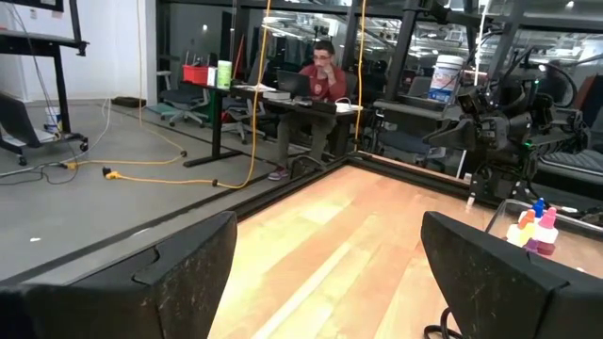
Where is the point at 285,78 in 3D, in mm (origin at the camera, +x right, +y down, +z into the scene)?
(-164, -792, 2571)

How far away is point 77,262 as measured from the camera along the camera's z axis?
150.0cm

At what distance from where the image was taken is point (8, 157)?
248.5cm

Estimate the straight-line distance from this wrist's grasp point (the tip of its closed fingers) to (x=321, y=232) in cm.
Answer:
37.9

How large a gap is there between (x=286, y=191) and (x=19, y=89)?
443.5 centimetres

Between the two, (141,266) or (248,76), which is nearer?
(141,266)

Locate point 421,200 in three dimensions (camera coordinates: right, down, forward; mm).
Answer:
(258, 61, 670)

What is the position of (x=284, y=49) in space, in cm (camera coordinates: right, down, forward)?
(-26.5, -160.7, 396.9)

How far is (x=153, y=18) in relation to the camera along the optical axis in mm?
4822

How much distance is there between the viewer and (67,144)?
2881 mm

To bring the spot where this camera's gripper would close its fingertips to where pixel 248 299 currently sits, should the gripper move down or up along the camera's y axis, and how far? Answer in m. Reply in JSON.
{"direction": "down", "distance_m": 0.118}

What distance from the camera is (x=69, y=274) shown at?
141.5cm

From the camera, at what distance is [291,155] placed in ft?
11.188

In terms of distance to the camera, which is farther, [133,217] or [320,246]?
[133,217]

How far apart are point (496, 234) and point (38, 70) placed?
14.872ft

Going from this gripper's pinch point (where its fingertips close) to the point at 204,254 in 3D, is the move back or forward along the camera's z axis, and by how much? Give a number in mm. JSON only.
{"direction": "back", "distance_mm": 32}

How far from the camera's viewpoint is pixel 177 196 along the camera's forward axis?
91.14 inches

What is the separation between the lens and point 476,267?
75 mm

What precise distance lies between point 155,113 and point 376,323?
506.2cm

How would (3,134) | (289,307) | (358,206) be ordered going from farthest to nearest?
1. (3,134)
2. (358,206)
3. (289,307)

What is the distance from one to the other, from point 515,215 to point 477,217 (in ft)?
0.328

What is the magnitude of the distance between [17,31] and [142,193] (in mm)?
1484

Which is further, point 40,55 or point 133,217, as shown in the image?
point 40,55

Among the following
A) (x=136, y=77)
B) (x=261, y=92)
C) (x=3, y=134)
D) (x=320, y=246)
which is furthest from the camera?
(x=136, y=77)

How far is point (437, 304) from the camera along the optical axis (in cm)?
36.3

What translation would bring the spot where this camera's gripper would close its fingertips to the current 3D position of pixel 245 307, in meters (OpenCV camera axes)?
(-0.071, 0.121, 0.206)

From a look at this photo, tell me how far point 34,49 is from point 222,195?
1.872 metres
